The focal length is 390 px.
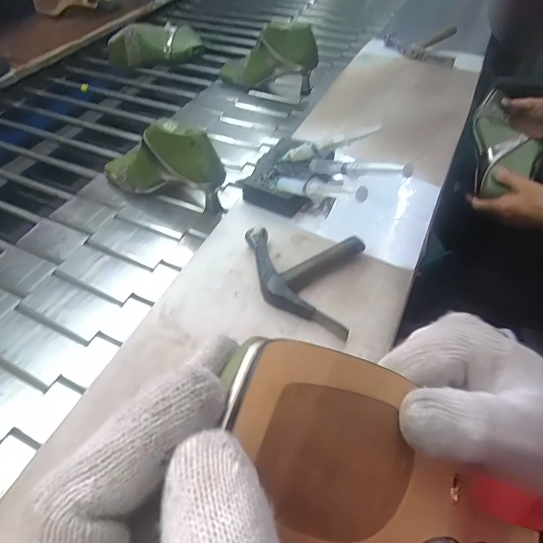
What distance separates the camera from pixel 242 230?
0.498 metres

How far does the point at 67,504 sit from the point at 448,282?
0.798 metres

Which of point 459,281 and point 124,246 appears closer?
point 124,246

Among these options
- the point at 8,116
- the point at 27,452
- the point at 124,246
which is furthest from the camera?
the point at 8,116

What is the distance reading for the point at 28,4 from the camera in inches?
41.82

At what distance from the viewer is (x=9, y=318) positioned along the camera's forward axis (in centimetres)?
49.5

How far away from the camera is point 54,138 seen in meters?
0.782

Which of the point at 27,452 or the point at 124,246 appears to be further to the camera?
the point at 124,246

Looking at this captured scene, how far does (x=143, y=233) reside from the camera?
59.1 cm

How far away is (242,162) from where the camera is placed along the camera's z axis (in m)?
0.718

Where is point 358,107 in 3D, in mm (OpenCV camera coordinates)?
(159, -301, 717)

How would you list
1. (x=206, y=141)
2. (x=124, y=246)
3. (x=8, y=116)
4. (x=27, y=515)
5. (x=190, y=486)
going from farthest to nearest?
(x=8, y=116)
(x=124, y=246)
(x=206, y=141)
(x=27, y=515)
(x=190, y=486)

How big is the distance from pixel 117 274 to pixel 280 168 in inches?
10.61

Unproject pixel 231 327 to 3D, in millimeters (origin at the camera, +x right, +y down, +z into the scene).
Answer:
(-43, 59, 413)

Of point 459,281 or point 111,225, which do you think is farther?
point 459,281

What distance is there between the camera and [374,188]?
1.759 ft

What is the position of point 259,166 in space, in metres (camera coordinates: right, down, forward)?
(-0.016, -0.143, 0.533)

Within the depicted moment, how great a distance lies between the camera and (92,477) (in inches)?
3.93

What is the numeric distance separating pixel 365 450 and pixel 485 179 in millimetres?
676

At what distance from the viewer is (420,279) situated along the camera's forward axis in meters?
0.819

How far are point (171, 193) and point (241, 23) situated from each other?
0.856 m

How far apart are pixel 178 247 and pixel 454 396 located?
0.463 m

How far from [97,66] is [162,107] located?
0.326 metres
